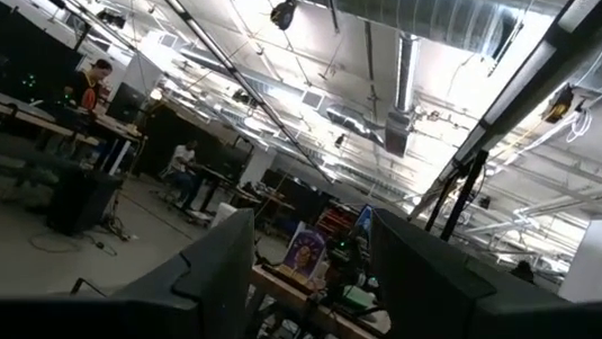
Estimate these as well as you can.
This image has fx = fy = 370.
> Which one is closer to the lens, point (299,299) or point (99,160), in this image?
Pretty sure it's point (299,299).
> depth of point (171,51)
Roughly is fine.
557 cm.
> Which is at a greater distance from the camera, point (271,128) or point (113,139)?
Point (271,128) is farther.
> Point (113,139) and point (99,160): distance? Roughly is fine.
I get 30 cm.
